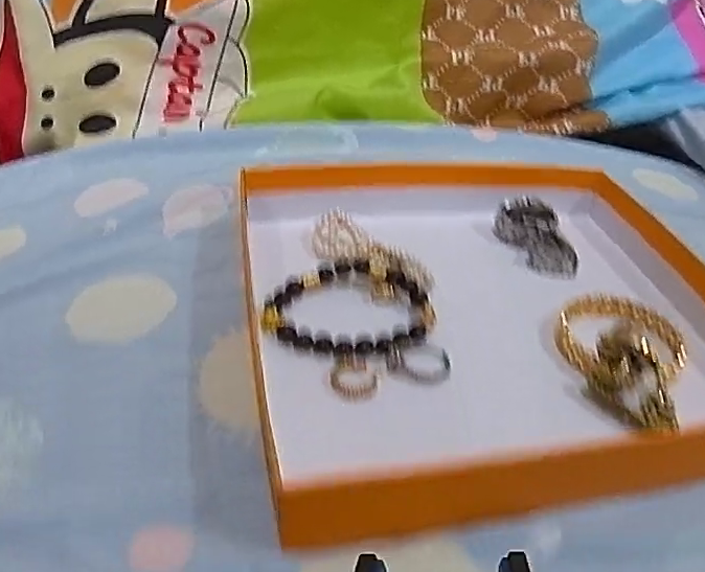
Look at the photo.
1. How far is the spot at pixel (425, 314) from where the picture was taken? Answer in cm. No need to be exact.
Approximately 27 centimeters.
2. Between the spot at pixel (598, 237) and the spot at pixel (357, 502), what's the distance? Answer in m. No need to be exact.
Roughly 0.24 meters.
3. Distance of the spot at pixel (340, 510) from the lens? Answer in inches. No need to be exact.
It's 6 inches away.
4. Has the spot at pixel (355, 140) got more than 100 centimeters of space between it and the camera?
No
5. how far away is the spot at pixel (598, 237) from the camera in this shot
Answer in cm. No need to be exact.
Approximately 34 centimeters.
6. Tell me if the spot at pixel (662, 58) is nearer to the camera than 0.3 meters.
No
